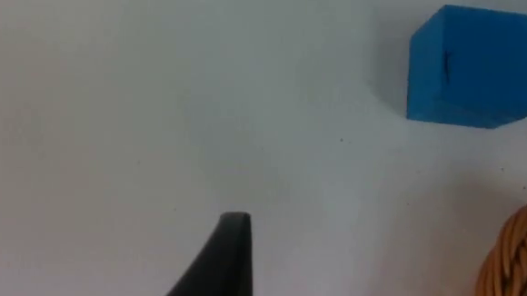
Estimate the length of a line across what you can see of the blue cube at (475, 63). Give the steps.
Actual size ≈ 6.4 cm
Opposite edges: (472, 126), (479, 9)
Apparent size = √((479 - 472)² + (126 - 9)²) = 117 px
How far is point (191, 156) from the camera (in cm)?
30.0
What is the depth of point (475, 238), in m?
0.299
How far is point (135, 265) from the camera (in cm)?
28.4
